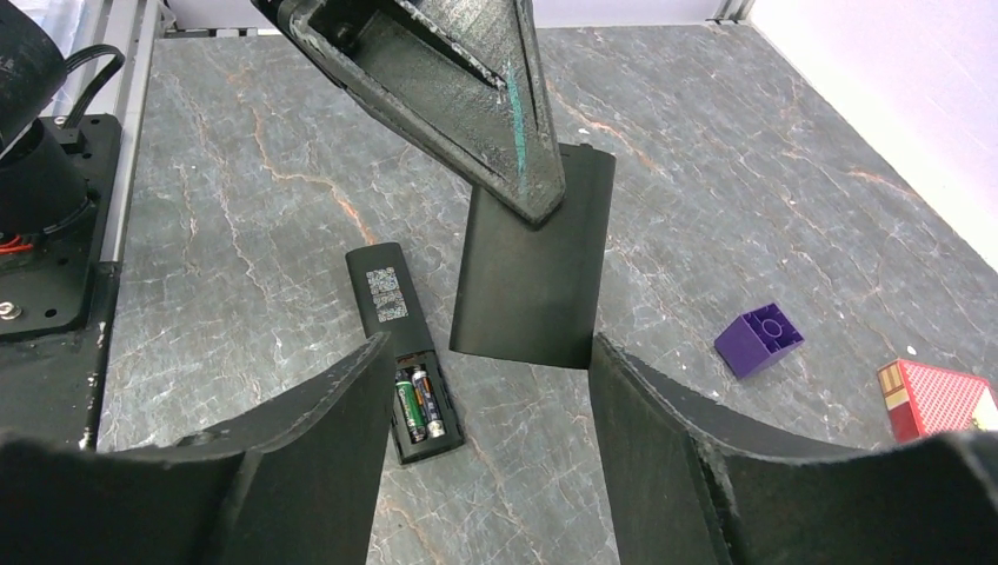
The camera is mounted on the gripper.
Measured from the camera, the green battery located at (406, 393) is 303 mm away.
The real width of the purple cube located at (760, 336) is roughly 49 mm.
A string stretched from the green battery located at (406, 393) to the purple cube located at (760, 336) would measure 230 mm.
